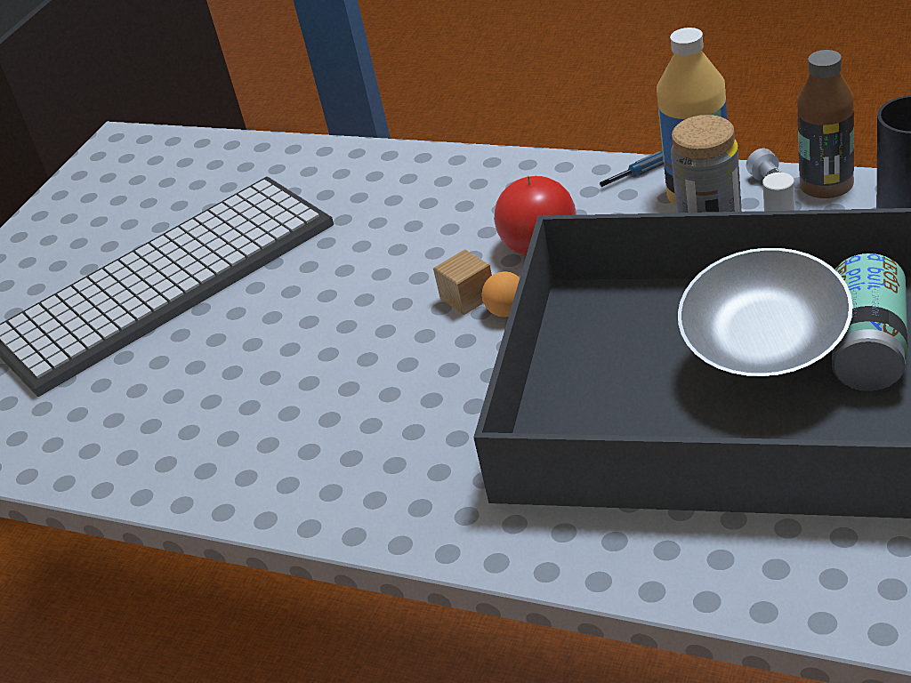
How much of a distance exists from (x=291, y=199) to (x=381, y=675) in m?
0.76

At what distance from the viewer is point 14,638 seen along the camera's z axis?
2.17 meters

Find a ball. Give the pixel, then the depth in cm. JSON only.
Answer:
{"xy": [500, 293], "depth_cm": 132.8}

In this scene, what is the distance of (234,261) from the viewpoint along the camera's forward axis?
1.48m

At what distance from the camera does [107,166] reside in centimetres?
171.6

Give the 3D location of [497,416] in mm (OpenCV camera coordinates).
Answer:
(35, 62, 1176)

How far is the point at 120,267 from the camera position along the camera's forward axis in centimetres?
151.0

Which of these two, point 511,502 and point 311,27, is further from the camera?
point 311,27

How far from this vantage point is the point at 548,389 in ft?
4.14

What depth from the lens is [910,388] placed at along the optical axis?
118.3cm

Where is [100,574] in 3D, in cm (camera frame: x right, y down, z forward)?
(-55.8, 36.7, 224.1)

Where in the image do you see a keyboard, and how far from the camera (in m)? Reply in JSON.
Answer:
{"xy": [156, 283], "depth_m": 1.475}

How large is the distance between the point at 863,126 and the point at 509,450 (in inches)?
76.24

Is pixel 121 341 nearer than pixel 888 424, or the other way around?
pixel 888 424

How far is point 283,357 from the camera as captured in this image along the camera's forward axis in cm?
136.9

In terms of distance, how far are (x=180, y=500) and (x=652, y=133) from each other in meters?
1.91

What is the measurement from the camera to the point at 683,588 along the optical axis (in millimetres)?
1067

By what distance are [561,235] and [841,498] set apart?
0.39 meters

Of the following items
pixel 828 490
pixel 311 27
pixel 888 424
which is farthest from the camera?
pixel 311 27
